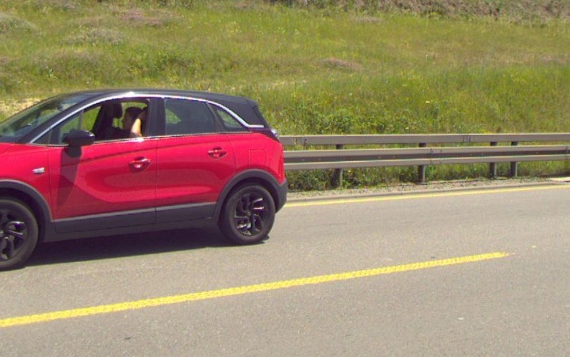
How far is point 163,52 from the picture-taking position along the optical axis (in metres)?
24.0

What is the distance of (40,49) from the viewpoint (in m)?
21.3

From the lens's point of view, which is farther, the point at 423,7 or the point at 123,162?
the point at 423,7

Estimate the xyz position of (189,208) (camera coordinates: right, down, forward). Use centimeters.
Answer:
(-98, 29, 717)

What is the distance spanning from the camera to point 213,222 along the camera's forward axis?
8.34m

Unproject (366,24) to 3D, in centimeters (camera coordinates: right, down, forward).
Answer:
(441, -802, 3850)

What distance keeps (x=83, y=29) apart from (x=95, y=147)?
863 inches

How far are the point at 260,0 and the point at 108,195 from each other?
34.3 meters

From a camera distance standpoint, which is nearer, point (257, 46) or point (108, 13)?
point (257, 46)

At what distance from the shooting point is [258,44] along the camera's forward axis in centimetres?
2953

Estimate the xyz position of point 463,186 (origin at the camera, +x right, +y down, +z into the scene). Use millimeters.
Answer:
(3038, 117, 12571)

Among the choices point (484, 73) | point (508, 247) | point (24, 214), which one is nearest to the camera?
point (24, 214)

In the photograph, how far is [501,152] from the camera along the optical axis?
14.5 meters

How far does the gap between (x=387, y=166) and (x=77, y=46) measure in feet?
42.5

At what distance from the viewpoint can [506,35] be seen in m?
41.6

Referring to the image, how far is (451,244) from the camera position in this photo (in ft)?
25.2

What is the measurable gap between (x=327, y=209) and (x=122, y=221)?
140 inches

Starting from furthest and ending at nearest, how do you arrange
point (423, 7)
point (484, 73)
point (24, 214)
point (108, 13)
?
1. point (423, 7)
2. point (108, 13)
3. point (484, 73)
4. point (24, 214)

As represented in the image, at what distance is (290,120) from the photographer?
26.3ft

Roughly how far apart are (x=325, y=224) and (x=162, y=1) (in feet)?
98.2

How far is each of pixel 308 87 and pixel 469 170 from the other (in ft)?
16.2

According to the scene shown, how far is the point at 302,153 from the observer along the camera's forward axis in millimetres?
7938

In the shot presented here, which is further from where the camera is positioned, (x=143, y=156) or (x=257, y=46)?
(x=257, y=46)
